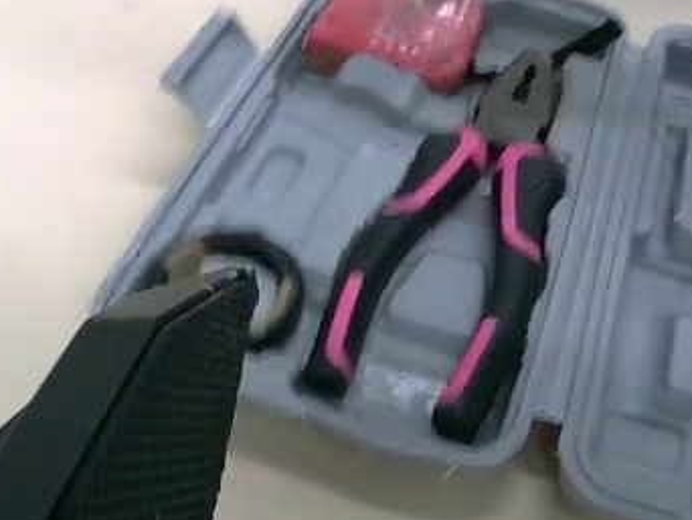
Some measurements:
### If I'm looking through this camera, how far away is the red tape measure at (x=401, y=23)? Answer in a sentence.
The red tape measure at (x=401, y=23) appears at a camera distance of 28.9 cm.

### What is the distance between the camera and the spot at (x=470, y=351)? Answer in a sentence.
The spot at (x=470, y=351) is at a depth of 20.6 cm.

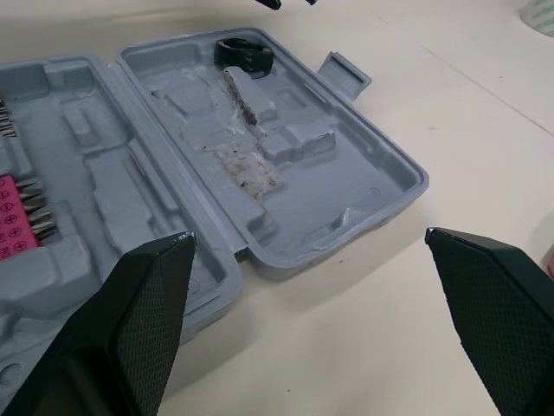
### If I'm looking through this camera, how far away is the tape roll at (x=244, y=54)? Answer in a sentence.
The tape roll at (x=244, y=54) appears at a camera distance of 25.7 cm.

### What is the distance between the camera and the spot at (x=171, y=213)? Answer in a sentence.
The spot at (x=171, y=213) is at a depth of 16.3 cm.

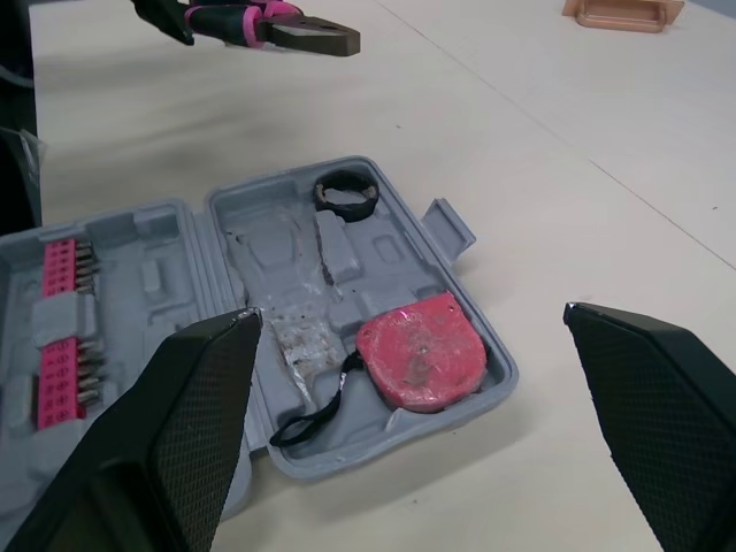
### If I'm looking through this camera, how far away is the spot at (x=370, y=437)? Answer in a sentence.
The spot at (x=370, y=437) appears at a camera distance of 20.1 cm.

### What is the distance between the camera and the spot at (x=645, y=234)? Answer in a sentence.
The spot at (x=645, y=234) is at a depth of 31.6 cm.

